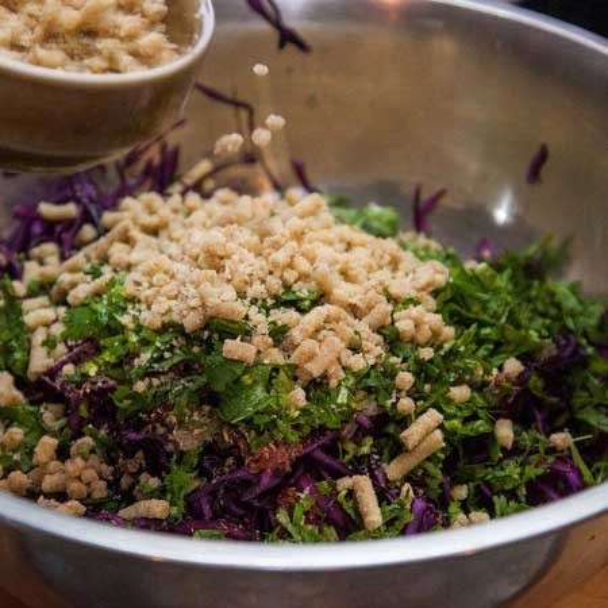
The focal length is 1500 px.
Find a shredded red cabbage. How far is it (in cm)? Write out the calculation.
Location: (538, 165)
Edges: (530, 184), (545, 143)
Apparent size = sqrt((545 - 530)^2 + (184 - 143)^2) = 44 px
Real size: about 2.1 cm
Depth = focal length * real size / apparent size = 1500 * 2.1 / 44 = 71.6 cm
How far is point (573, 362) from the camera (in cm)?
66.8
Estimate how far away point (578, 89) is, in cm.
70.9
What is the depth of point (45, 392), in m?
0.64
